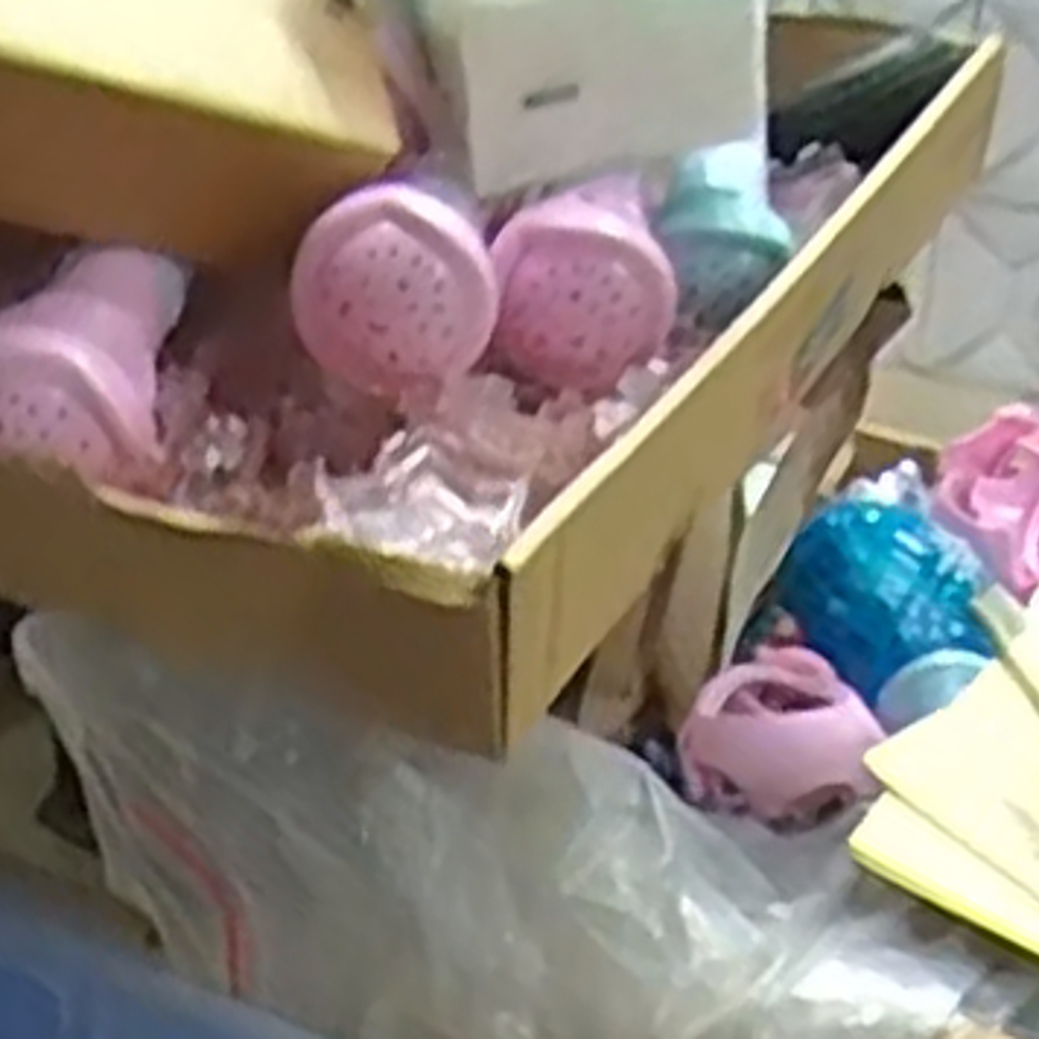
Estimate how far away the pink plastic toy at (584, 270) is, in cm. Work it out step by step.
Edges: (593, 178), (593, 395)
Physical size ≈ 6.2 cm
Apparent size = 395 − 178 = 217 px
Focal length ≈ 1920 px
Depth = focal length × physical size ÷ apparent size = 1920 × 6.2 ÷ 217 = 54.9 cm
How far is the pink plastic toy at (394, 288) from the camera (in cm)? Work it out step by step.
Edges: (394, 180), (394, 396)
Physical size ≈ 5.8 cm
Apparent size = 396 − 180 = 216 px
Depth = focal length × physical size ÷ apparent size = 1920 × 5.8 ÷ 216 = 51.6 cm
